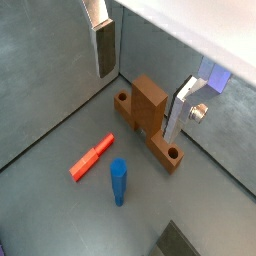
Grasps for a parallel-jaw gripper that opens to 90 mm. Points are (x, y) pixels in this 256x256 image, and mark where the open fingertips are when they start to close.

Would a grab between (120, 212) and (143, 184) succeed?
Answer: No

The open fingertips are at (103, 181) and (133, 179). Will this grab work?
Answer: Yes

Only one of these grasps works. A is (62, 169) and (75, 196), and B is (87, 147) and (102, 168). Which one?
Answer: B

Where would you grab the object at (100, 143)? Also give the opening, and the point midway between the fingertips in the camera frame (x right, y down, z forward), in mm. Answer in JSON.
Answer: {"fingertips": [[88, 150], [100, 166]], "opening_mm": 39, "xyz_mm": [-62, 44, 320]}

